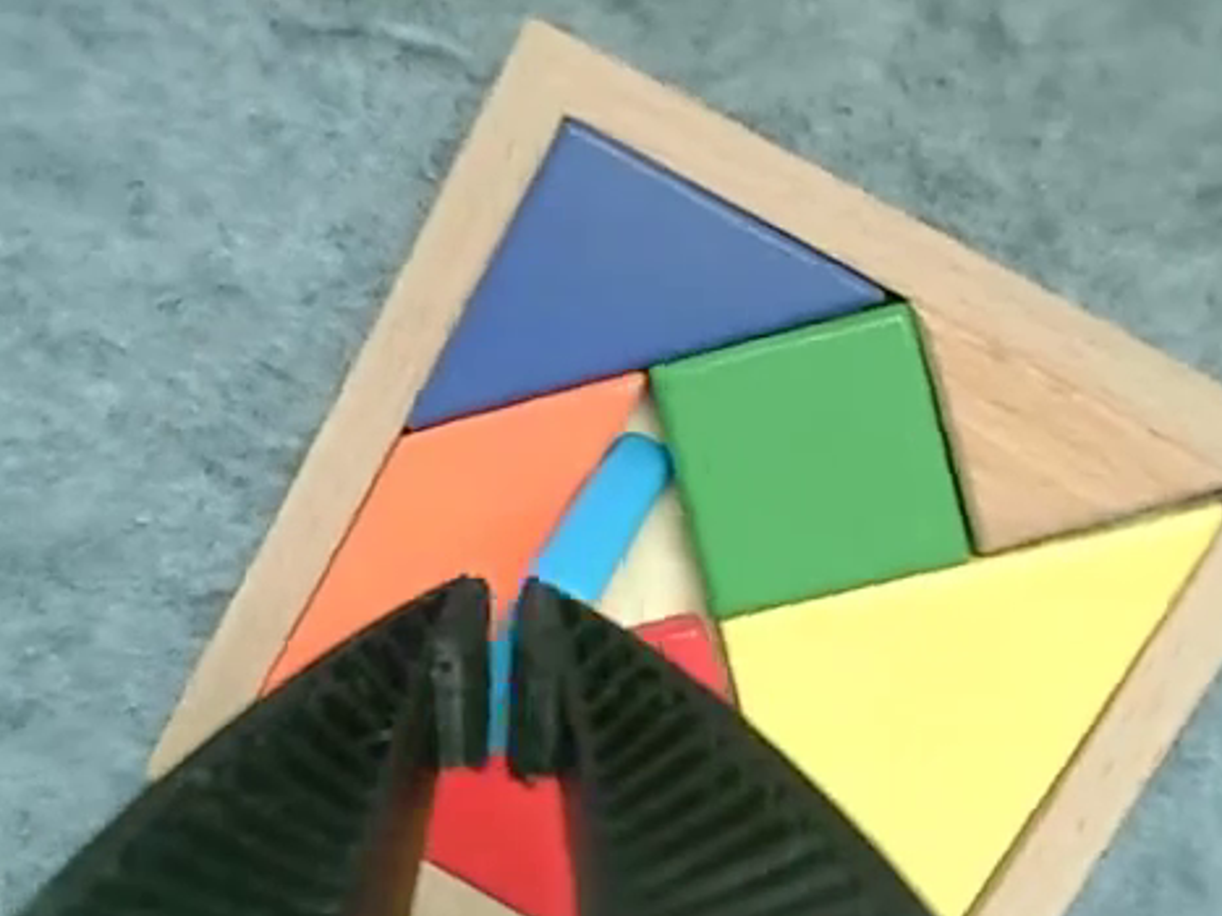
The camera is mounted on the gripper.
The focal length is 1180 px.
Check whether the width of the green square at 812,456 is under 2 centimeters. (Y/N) N.
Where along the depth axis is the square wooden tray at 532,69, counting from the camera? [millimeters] About 160 millimeters from the camera.
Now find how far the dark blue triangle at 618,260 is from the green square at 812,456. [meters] Somewhere around 0.037 meters.
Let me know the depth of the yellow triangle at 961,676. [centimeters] Roughly 16.0 centimeters from the viewpoint.
